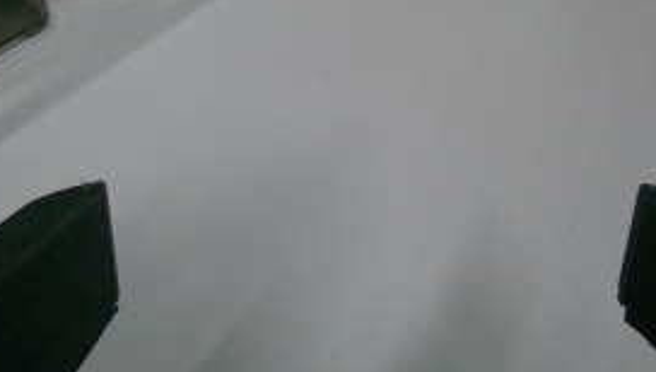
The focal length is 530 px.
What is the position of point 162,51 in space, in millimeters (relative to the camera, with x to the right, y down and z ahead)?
(-60, -48, 186)

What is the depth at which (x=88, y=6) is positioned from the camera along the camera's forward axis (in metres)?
0.196

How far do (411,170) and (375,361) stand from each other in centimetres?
6.3

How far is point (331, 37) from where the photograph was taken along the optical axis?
20.2 centimetres

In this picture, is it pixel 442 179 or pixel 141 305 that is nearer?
pixel 141 305

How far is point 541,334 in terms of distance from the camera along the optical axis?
14.0cm

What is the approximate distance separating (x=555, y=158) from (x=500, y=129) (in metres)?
0.021

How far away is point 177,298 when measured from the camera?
5.24 inches

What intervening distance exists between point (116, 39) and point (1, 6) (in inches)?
1.45

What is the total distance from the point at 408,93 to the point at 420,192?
0.144ft

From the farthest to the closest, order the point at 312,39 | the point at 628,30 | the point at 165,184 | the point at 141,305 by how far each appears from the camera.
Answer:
the point at 628,30 → the point at 312,39 → the point at 165,184 → the point at 141,305

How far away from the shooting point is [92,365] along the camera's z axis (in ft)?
0.397

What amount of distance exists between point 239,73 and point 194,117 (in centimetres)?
2.6

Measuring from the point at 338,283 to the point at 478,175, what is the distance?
6.2cm

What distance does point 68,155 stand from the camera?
0.155m

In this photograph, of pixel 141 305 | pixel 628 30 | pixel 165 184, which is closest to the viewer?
pixel 141 305

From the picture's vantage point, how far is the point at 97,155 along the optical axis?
0.511 ft

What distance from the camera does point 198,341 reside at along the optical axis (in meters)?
0.127

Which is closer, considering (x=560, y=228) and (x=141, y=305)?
(x=141, y=305)

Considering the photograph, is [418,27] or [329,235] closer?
[329,235]

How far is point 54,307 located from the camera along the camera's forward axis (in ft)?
0.223

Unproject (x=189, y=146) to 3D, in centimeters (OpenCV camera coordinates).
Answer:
(-4.3, -1.2, 16.2)

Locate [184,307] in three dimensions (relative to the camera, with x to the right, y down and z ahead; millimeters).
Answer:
(-36, 30, 132)
